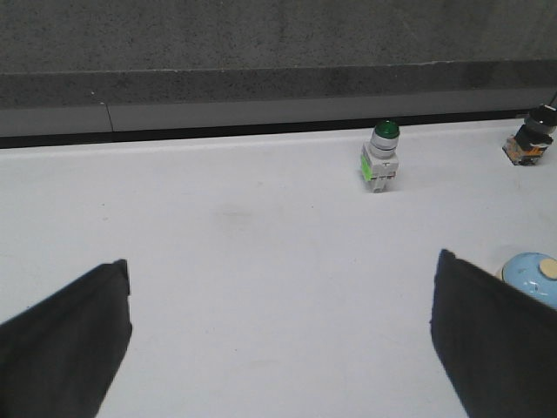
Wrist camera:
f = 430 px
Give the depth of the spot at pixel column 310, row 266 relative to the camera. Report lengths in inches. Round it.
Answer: Its depth is about 16in.
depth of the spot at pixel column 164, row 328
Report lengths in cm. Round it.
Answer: About 36cm.
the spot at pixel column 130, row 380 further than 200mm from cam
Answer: yes
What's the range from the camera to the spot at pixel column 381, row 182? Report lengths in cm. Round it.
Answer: Looks like 47cm.
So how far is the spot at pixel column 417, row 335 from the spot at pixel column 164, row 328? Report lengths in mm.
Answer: Somewhere around 214mm.
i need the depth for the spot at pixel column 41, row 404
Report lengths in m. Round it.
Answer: It's 0.07m away.
